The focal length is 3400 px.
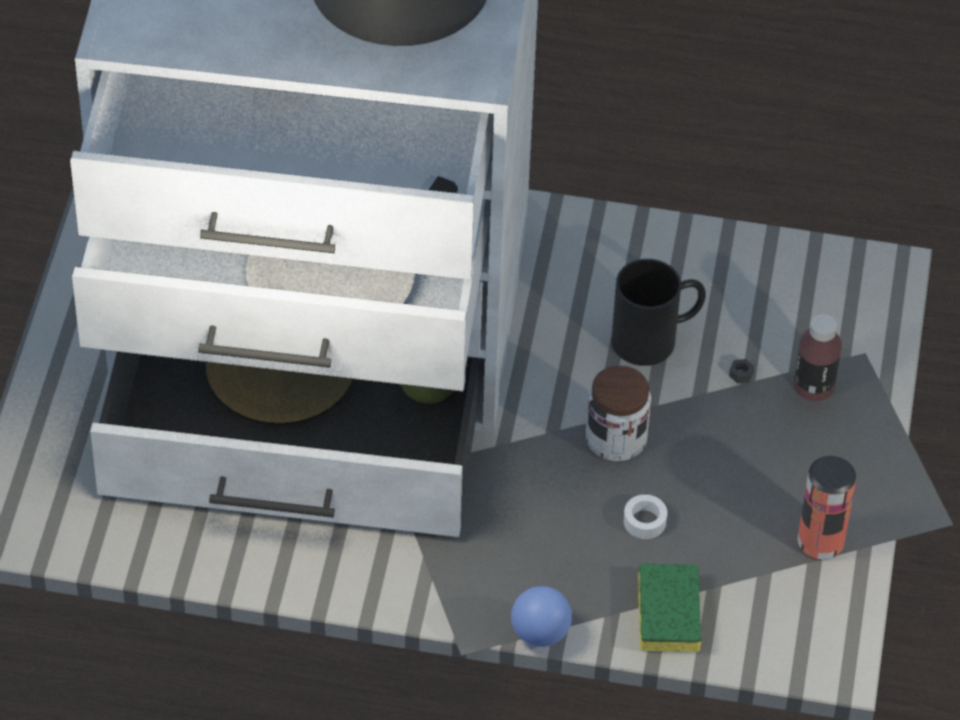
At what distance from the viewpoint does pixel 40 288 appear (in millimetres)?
4080

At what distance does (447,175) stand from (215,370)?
0.476 metres

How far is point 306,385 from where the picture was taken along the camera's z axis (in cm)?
397.2

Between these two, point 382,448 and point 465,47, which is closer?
point 465,47

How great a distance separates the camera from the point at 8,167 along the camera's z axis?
5434 millimetres

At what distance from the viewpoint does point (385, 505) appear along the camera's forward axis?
3.820m

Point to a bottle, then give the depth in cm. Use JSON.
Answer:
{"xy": [818, 359], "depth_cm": 393.8}

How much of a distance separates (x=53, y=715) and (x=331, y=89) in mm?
1551

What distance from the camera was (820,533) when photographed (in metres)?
3.815

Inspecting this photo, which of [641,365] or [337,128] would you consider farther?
[641,365]

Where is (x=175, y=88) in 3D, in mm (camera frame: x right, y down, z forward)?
(-332, -296, 3708)

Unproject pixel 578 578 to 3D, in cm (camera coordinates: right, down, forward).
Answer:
(11.1, 24.6, 383.6)

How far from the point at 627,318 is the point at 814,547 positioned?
356mm

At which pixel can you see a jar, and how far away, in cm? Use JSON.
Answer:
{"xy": [618, 413], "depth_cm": 386.6}

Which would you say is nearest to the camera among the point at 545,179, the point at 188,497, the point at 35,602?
the point at 188,497

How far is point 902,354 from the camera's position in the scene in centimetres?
404.7

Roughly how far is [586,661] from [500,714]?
1.067m

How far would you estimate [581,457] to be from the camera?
12.930 feet

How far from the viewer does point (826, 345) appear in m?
3.931
